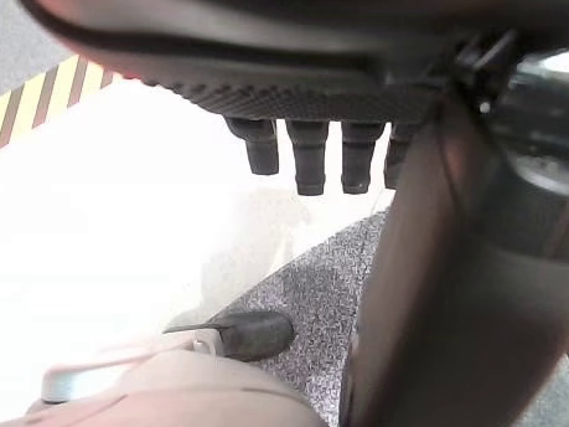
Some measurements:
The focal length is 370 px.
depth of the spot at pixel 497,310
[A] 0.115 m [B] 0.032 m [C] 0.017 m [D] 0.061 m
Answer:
D
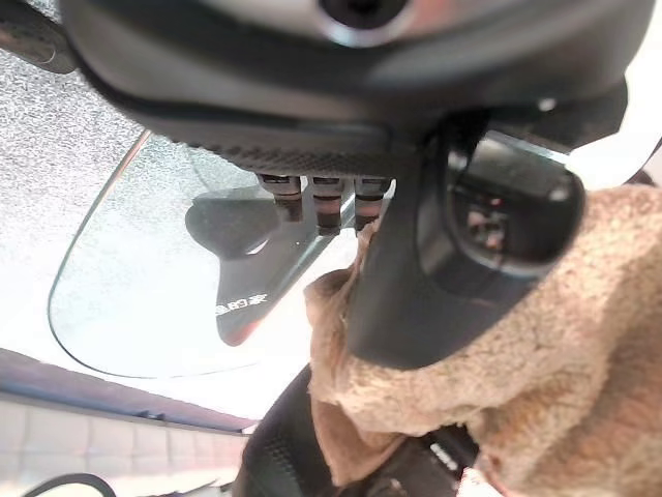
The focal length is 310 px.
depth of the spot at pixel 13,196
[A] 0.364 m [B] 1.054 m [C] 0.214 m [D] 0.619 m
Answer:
D
